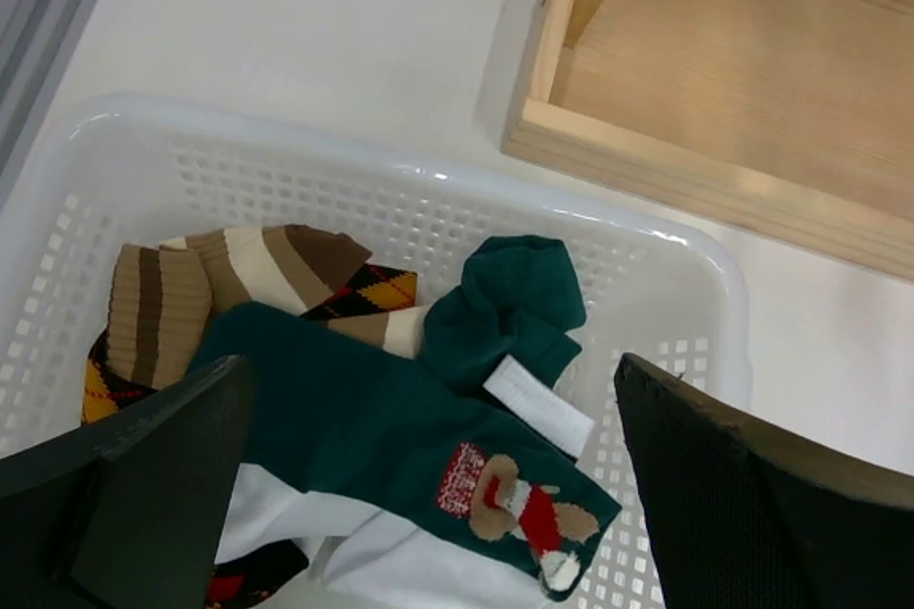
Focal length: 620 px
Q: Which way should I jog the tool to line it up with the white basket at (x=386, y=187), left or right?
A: left
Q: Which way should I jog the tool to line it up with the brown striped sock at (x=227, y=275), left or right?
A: left
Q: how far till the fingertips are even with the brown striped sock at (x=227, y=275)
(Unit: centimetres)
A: 14.4
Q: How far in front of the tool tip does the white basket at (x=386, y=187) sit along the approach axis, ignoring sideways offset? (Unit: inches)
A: 6.2
